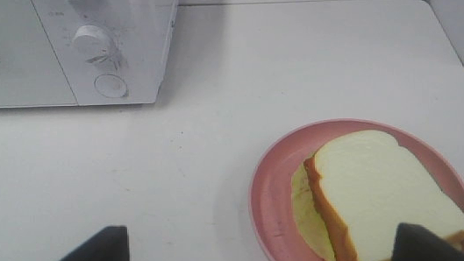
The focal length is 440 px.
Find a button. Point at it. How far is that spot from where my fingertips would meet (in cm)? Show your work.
Where the fingertips would meet: at (260, 256), depth ≈ 12.0 cm
Button: at (109, 85), depth ≈ 50.5 cm
Forward = object depth - fingertip depth = 50.5 - 12.0 = 38.5 cm
Right of the fingertips ≈ -17.3 cm
Down from the fingertips ≈ -9.8 cm
Straight-line distance = √(forward² + right² + down²) = √(38.5² + (-17.3)² + (-9.8)²) = 43.3 cm
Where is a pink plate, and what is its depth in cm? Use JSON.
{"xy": [284, 247], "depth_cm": 41.0}
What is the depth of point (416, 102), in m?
0.549
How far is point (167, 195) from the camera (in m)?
0.459
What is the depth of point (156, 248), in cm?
41.9
